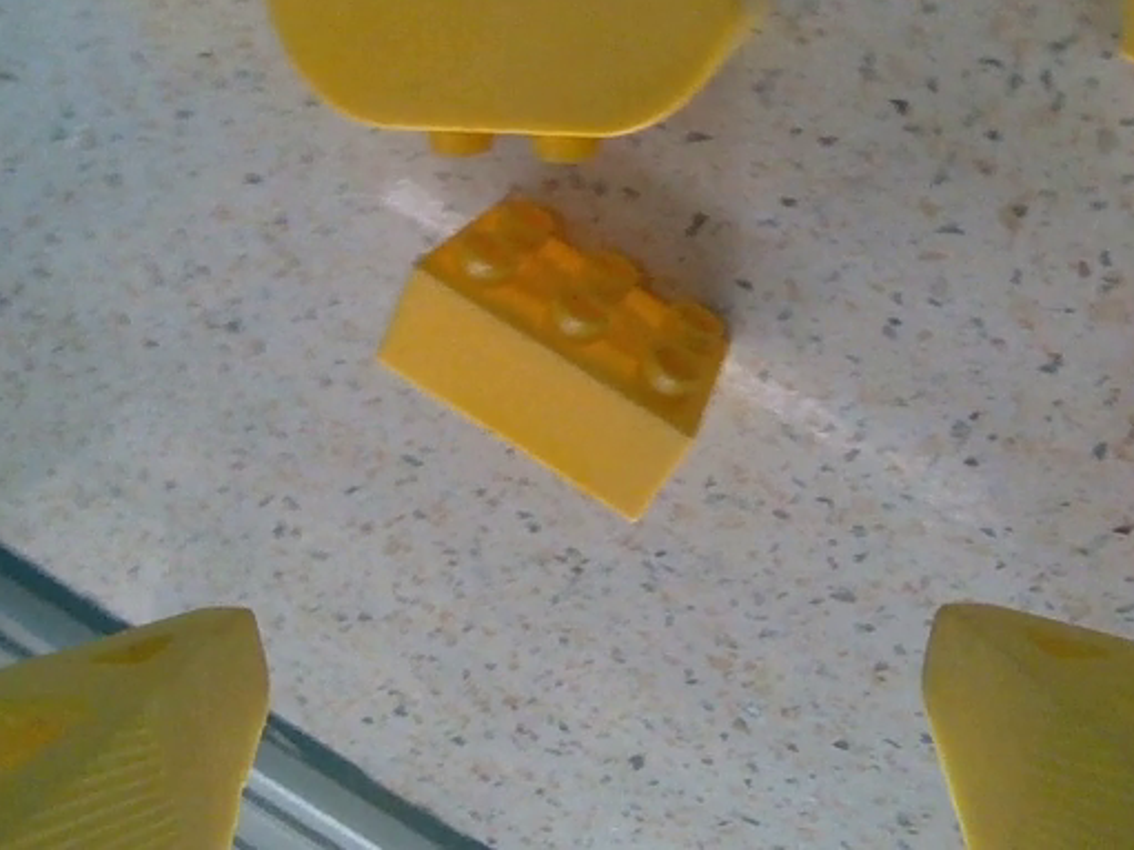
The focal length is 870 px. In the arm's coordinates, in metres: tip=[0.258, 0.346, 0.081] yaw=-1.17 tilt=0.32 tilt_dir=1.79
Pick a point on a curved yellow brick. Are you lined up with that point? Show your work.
Curved yellow brick: at (569, 52)
Spot straight below the gripper: (671, 469)
Offset right in the image ≈ -0.013 m
Offset up in the image ≈ 0.058 m
Image right, in the arm's axes = (cos(yaw), sin(yaw)) = (cos(-1.17), sin(-1.17)) = (0.390, -0.921)
Image up, in the arm's axes = (-sin(yaw), cos(yaw)) = (0.921, 0.390)
Move = offset right * image right + offset up * image up = -0.013 * (0.390, -0.921) + 0.058 * (0.921, 0.390) = (0.048, 0.035) m
Target = tip + move = (0.258, 0.346) + (0.048, 0.035) = (0.306, 0.381) m
Length of the move = sqrt(0.048^2 + 0.035^2) = 0.059 m
Lined up (within 0.02 m)? 0.059 >= 0.02, so no
